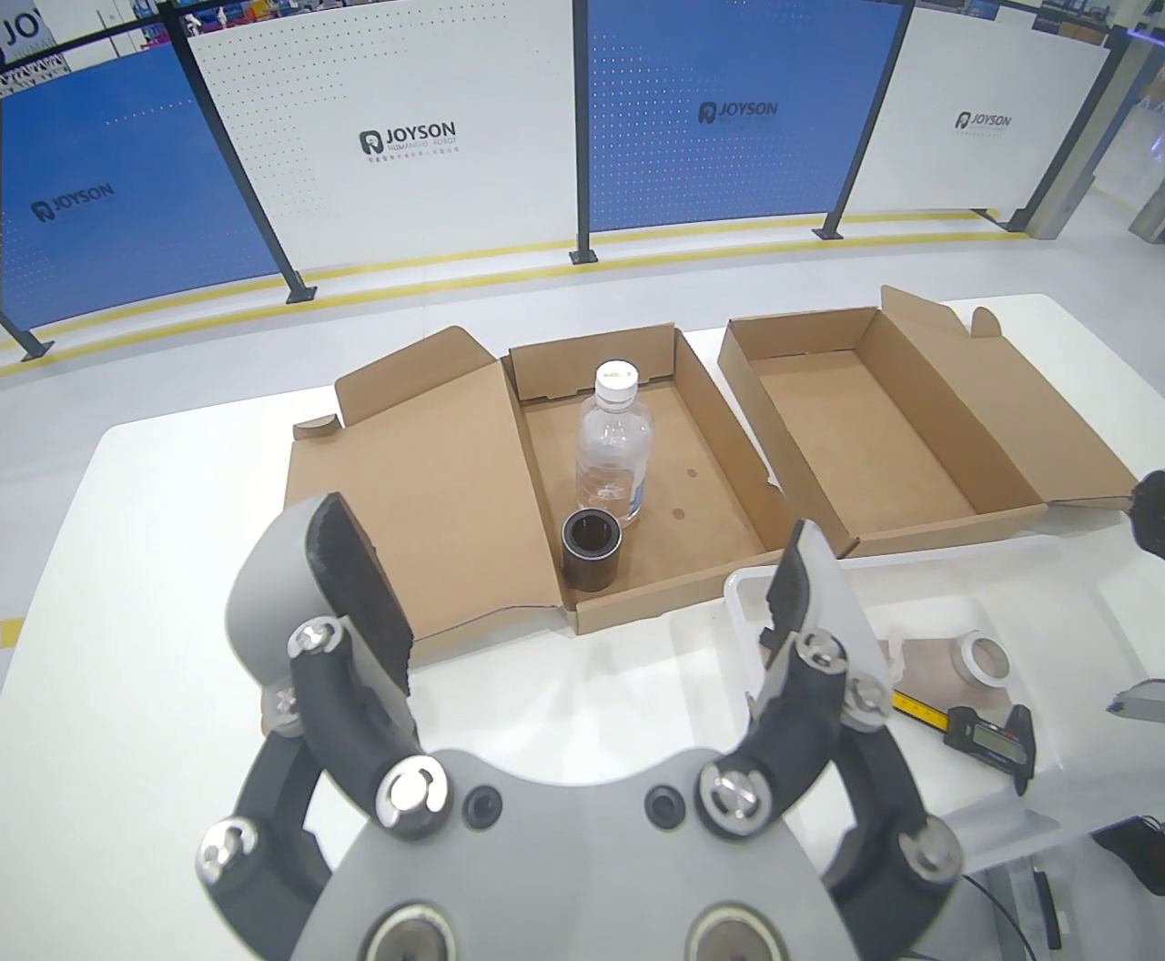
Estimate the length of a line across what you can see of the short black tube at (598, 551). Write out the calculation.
True span ≈ 4.7 cm
Opposite edges: (562, 551), (620, 551)
Span in pixels = 620 − 562 = 58 px
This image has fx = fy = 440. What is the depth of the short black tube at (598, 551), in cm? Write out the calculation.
Distance from the camera = focal length × true span ÷ span in pixels = 440 × 4.7 ÷ 58 = 35.7 cm
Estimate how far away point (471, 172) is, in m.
1.958
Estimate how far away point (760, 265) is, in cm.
227.5
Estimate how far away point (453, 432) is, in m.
0.462
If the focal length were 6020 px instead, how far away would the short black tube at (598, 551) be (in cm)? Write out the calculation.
Distance from the camera = focal length × true span ÷ span in pixels = 6020 × 4.7 ÷ 58 = 487.8 cm
